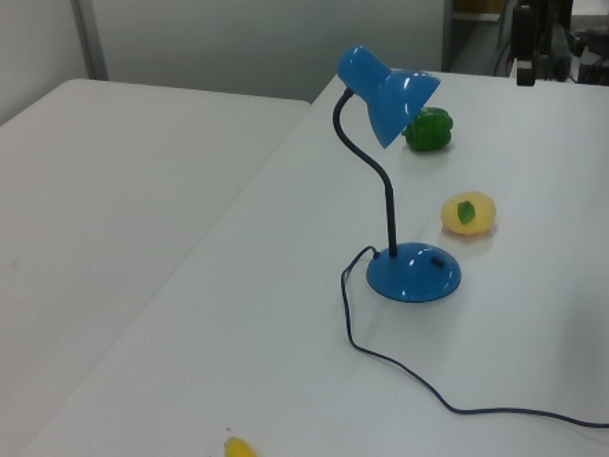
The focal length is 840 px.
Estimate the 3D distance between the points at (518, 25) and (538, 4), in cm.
3.6
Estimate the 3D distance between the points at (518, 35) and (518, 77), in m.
0.061
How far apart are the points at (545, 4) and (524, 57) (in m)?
0.068
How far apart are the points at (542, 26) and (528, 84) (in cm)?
6.9
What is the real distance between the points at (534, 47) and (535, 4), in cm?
4.7
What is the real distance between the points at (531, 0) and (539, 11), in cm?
1.6
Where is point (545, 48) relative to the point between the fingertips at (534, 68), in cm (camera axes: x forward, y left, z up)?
2.4, -2.0, 3.1
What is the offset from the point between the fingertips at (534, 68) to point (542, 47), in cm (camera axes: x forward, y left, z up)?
2.4, -1.6, 3.3
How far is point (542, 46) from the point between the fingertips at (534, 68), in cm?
4.4
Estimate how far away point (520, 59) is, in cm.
99.1
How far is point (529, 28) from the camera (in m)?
0.949
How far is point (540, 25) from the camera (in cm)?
97.8
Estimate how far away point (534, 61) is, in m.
0.994
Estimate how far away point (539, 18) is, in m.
0.979
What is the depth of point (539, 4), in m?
0.962
